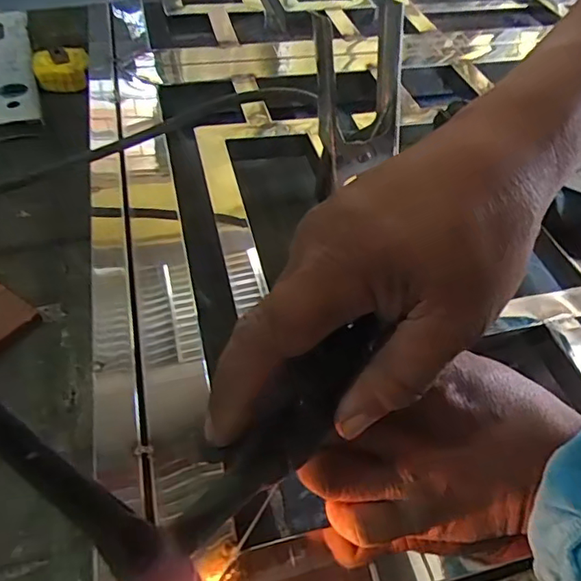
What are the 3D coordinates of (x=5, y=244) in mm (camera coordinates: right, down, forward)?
(-240, -38, 442)

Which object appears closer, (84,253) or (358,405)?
(358,405)

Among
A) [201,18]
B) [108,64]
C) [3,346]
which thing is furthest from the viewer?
[201,18]

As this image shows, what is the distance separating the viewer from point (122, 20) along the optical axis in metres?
0.607

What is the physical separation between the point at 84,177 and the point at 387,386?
0.314 meters

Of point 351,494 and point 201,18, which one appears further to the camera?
point 201,18

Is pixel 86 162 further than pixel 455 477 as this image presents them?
Yes

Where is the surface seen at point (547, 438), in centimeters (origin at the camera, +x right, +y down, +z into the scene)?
(11.5, 6.6, 23.5)

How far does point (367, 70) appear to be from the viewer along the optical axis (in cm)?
57.8

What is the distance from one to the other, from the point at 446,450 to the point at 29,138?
505 millimetres

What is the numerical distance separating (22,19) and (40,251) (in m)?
0.377

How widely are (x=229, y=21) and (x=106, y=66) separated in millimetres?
195

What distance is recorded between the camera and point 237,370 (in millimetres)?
173

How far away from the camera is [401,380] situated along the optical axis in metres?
0.190

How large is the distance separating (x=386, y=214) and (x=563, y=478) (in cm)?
14.1

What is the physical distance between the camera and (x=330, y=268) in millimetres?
174

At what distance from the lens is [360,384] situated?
19.4 cm

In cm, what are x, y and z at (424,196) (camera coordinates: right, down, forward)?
(4.6, -3.2, 17.8)

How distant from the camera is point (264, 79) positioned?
543 mm

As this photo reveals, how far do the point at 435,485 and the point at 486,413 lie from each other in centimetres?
3.9

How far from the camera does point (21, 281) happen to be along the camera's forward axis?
16.37 inches

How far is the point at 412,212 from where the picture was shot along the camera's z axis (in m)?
0.176

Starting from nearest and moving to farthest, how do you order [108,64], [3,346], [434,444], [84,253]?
[434,444], [3,346], [84,253], [108,64]
